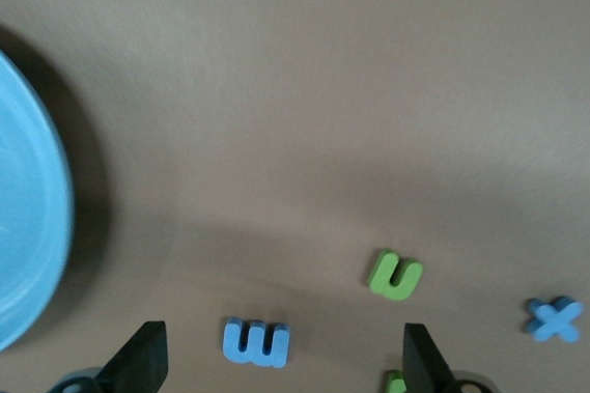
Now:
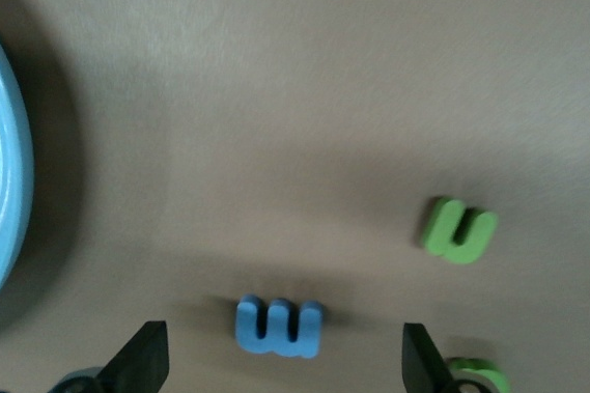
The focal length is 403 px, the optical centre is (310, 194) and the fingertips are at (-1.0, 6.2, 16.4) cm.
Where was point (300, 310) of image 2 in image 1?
[274, 330]
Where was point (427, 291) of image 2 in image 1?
[370, 320]
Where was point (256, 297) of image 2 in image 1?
[240, 319]
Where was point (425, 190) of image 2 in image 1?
[372, 242]
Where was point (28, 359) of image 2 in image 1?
[55, 363]
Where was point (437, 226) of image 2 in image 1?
[378, 271]
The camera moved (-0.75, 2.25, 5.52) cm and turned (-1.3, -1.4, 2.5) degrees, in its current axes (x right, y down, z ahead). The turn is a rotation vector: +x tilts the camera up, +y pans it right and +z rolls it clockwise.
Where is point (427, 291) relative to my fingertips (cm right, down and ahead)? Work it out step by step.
Same point in image 1: (370, 320)
Lens distortion: small
With the camera's turn undone = (370, 320) rotated by (1.3, 1.4, -2.5) degrees = (385, 308)
Shift in x = 385 - 427 = -42 px
Pixels from centre = 385 - 310 = 75 px
Depth = (focal length · move right - pixels from centre · move ahead) / shift = (403 · (-0.75) - 75 · 5.52) / (-42) = (-302.25 - 414) / (-42) = -716.25 / (-42) = 17.1 cm
Right of the camera = (x - centre x) · depth / focal length = (427 - 310) · 17.1 / 403 = 5.0 cm
Down from the camera = (y - centre y) · depth / focal length = (291 - 194) · 17.1 / 403 = 4.1 cm
From the fingertips = (right, down, depth) - fingertips = (5.0, 4.1, 17.1) - (-1.0, 6.2, 16.4) = (6.0, -2.1, 0.7) cm
Between the fingers? no
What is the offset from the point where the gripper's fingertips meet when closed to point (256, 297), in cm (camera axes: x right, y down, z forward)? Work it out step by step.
Same point in image 1: (240, 319)
Lens distortion: small, but the point shifts too little to triangulate reliably
Depth ≈ 17.8 cm
Right of the camera = (x - centre x) · depth / focal length = (256 - 310) · 17.8 / 403 = -2.4 cm
Down from the camera = (y - centre y) · depth / focal length = (297 - 194) · 17.8 / 403 = 4.5 cm
From the fingertips = (right, down, depth) - fingertips = (-2.4, 4.5, 17.8) - (-1.0, 6.2, 16.4) = (-1.4, -1.7, 1.4) cm
Between the fingers? no
